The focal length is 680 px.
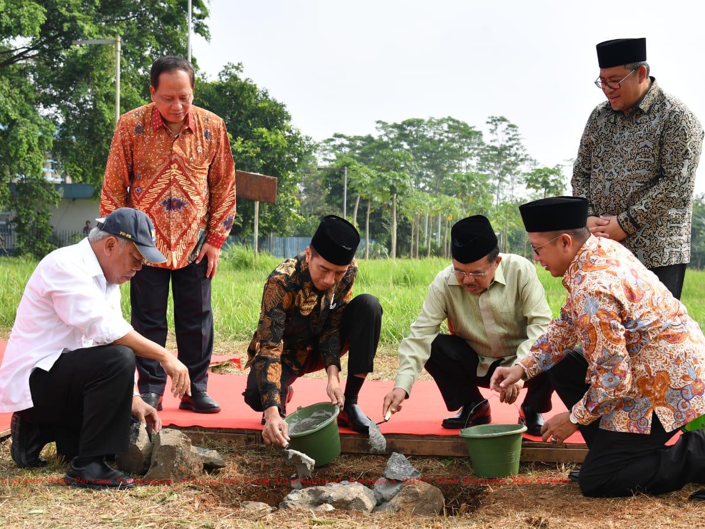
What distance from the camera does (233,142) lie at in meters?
24.7

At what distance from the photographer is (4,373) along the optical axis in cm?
262

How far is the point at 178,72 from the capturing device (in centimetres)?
334

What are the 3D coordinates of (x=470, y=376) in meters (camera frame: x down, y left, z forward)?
(0.54, -0.57, 3.27)

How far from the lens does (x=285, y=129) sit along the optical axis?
26261 mm

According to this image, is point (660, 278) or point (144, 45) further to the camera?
point (144, 45)

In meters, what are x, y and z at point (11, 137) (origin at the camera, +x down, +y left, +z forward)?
(-3.16, 8.50, 16.96)

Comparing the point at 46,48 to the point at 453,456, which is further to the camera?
the point at 46,48

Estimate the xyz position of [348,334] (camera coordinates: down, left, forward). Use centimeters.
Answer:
(33, 2, 322)

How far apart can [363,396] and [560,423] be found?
1.72 meters

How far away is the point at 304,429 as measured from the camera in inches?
122

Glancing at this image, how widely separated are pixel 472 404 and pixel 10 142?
16862 millimetres

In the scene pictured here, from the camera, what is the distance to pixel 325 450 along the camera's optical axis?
2866 mm

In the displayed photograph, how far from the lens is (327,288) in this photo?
3.03m

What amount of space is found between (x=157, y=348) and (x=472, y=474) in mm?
1444

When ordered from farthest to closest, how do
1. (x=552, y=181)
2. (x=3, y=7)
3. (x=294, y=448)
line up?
(x=552, y=181) > (x=3, y=7) > (x=294, y=448)

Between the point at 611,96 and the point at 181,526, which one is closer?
the point at 181,526

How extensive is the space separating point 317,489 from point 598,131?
2184 millimetres

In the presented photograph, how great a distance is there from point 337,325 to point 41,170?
55.9 ft

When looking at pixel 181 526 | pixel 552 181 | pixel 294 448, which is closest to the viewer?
pixel 181 526

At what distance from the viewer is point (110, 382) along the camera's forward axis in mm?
2588

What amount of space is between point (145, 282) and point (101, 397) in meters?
1.02

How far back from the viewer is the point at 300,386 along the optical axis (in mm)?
4380
